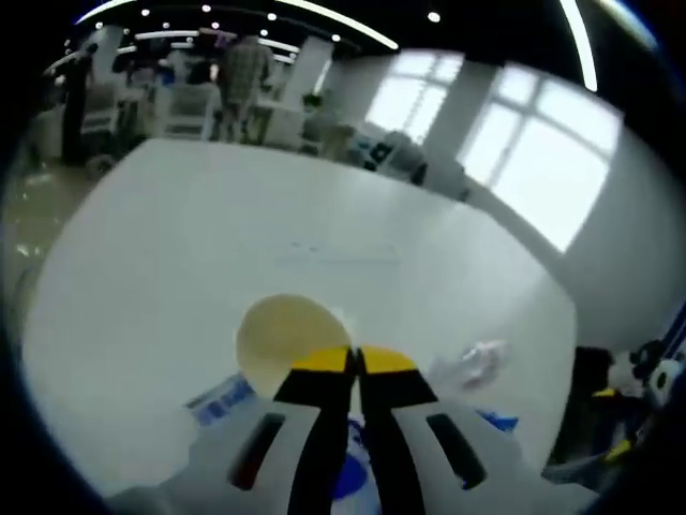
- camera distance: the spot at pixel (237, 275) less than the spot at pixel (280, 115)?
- Yes.
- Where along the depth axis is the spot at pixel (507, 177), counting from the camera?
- Approx. 196 centimeters.
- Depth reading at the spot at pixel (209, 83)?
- Approx. 130 centimeters.
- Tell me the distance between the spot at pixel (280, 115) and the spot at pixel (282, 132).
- Approx. 22 centimeters.
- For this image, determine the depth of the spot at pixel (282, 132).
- Approx. 230 centimeters.
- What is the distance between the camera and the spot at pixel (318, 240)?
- Approx. 42 centimeters.
